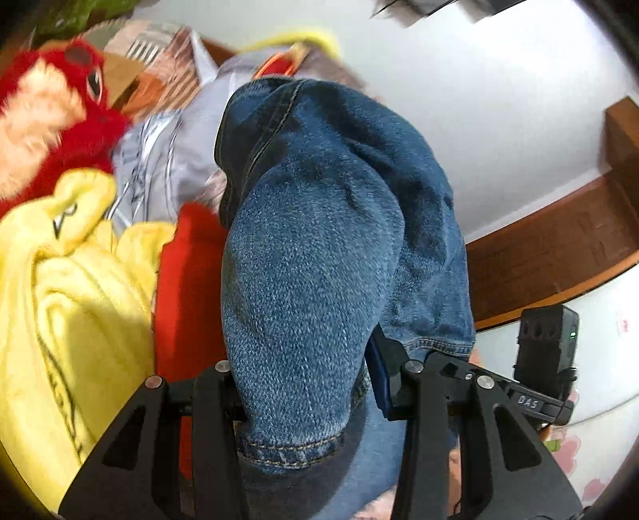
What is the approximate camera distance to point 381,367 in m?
0.081

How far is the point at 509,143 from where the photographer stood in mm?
1125

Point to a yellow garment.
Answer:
[60, 288]

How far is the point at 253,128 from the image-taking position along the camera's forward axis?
0.381ft

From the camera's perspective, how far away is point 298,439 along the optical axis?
60mm

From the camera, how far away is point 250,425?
6.3 centimetres

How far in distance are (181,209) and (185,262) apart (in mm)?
66

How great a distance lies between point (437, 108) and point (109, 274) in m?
1.484

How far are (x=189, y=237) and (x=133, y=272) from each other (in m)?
0.066

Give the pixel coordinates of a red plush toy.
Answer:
(52, 116)

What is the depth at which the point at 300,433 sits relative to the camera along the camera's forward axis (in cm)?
6.1

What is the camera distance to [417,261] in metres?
0.113

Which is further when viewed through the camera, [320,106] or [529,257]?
[529,257]

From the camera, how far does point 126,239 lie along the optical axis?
18.9cm

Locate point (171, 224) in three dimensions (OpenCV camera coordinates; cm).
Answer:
(-16.0, -3.7, 22.7)

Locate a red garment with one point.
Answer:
(188, 288)

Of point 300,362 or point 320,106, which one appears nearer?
point 300,362

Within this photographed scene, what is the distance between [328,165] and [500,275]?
2.266 m

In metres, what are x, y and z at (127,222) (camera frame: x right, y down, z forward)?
(-0.208, -0.038, 0.202)

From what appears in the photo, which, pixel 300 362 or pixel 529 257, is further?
pixel 529 257
